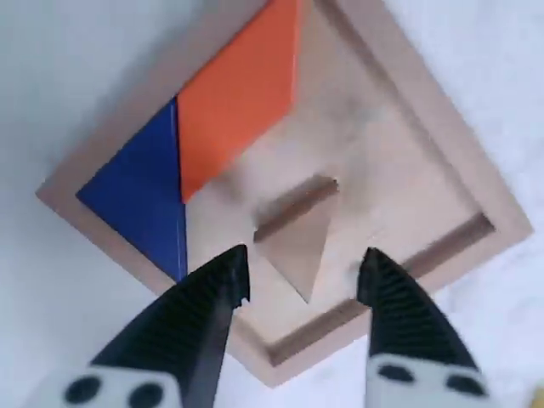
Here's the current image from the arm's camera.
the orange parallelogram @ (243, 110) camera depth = 11 cm.
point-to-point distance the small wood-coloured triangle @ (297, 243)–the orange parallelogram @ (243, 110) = 5 cm.
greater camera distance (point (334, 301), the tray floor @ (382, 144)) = Point (334, 301).
